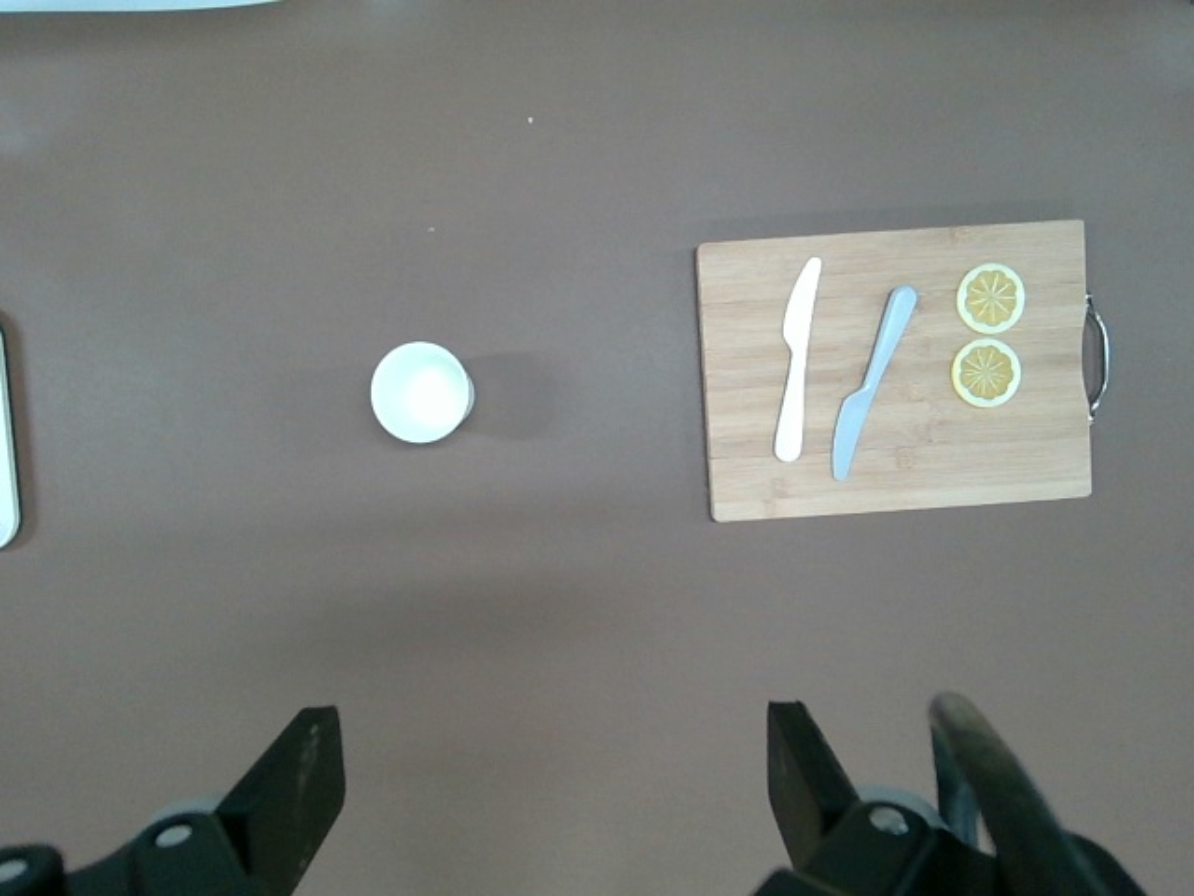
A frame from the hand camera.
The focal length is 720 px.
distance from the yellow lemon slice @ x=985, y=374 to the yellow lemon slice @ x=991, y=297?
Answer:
6.6cm.
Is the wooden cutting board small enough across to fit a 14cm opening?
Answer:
No.
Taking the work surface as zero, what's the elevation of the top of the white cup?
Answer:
7.7cm.
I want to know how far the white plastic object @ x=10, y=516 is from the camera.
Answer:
63.8cm.
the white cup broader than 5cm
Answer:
Yes.
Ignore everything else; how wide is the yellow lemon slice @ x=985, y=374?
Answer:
5.9cm.
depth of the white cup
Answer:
56.7cm.
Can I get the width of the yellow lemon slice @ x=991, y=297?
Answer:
5.9cm.
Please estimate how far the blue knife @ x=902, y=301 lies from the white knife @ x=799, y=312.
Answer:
8.8cm.
